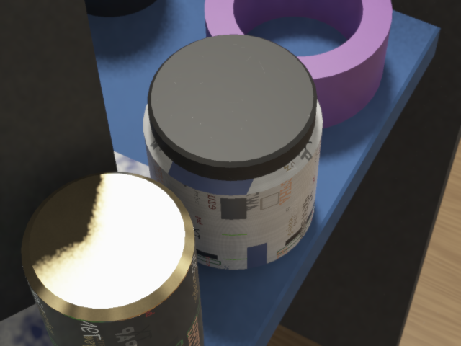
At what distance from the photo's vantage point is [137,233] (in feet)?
1.376

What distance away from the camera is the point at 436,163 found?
0.945 meters

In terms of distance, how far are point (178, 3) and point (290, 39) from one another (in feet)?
0.260

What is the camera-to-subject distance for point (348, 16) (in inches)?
24.01

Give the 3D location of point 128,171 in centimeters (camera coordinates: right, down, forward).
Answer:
(-5.9, -0.1, 57.1)

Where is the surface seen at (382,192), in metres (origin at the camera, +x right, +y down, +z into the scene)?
(0.158, 0.020, 1.028)

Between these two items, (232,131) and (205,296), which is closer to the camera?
(232,131)

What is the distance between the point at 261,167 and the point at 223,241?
6.1 cm

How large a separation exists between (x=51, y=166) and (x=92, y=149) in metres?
0.020

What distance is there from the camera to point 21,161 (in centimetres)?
43.0

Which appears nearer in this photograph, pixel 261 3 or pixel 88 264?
pixel 88 264

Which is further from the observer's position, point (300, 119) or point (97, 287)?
point (300, 119)

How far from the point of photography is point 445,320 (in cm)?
140.8

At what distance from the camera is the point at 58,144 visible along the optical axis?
43.6 cm

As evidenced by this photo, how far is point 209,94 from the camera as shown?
0.476 m

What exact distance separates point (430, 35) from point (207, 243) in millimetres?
220

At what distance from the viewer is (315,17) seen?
635mm
